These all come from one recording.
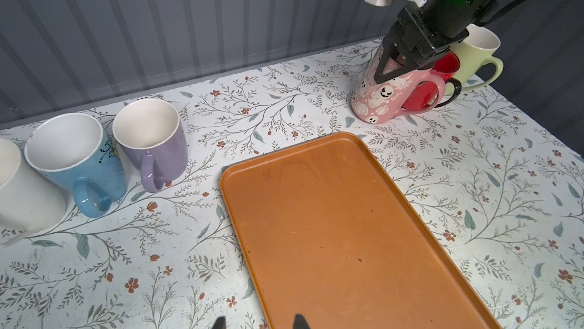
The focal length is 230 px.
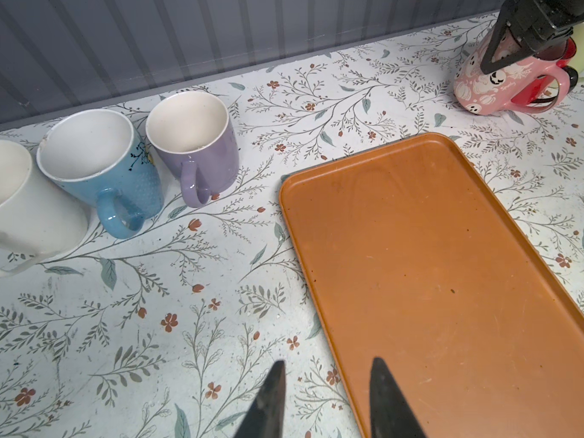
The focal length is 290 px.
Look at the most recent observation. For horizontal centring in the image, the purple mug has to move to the right.
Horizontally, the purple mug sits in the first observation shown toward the left.
